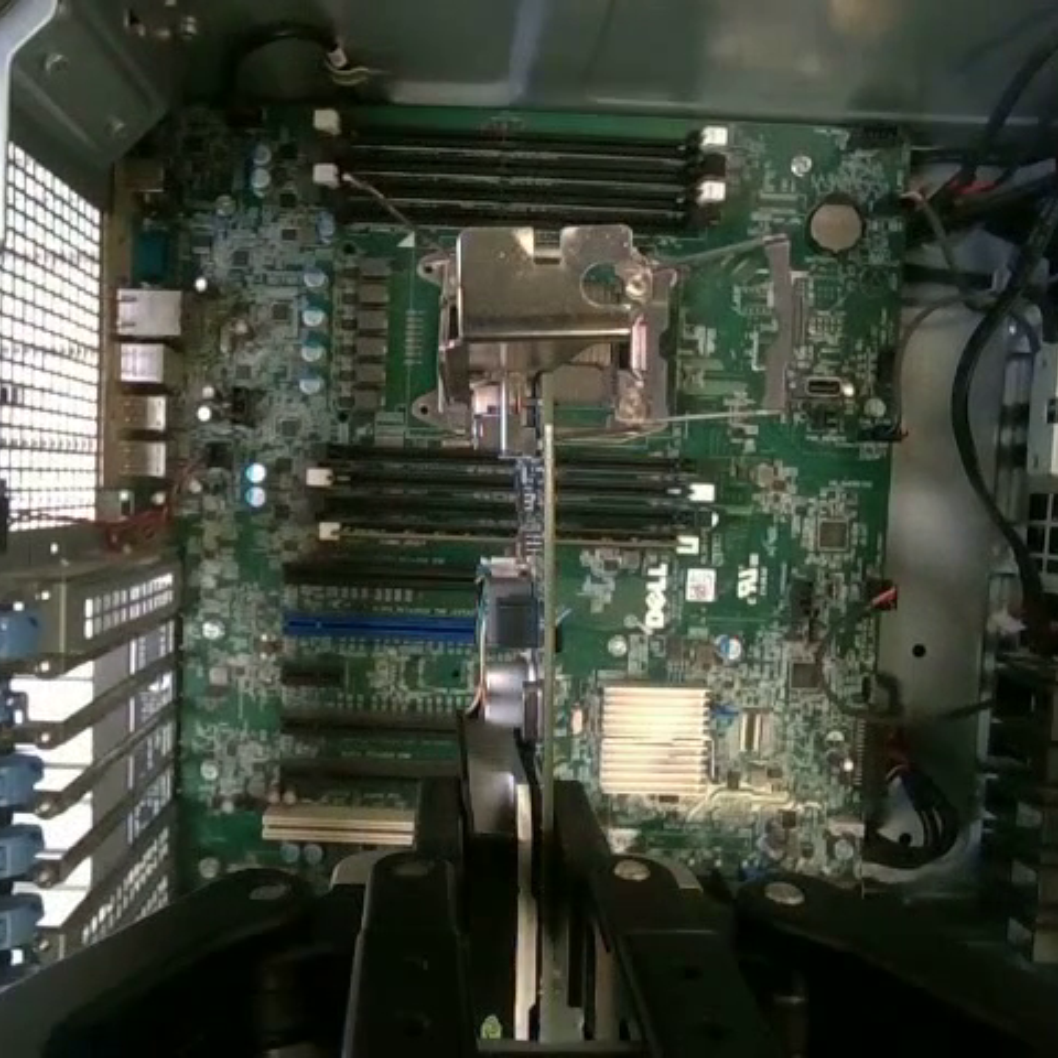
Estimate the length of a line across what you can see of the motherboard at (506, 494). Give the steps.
Real size ≈ 28.3 cm
Edge pixels: (180, 496), (887, 493)
Apparent size = √((887 − 180)² + (496 − 493)²) = 707 px
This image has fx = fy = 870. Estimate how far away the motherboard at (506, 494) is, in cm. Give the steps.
Distance = focal length × real size ÷ apparent size = 870 × 28.3 ÷ 707 = 34.8 cm
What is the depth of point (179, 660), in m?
0.354
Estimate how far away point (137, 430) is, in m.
0.334
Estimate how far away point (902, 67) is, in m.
0.295
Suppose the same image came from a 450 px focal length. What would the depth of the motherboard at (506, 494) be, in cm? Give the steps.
Distance = focal length × real size ÷ apparent size = 450 × 28.3 ÷ 707 = 18.0 cm
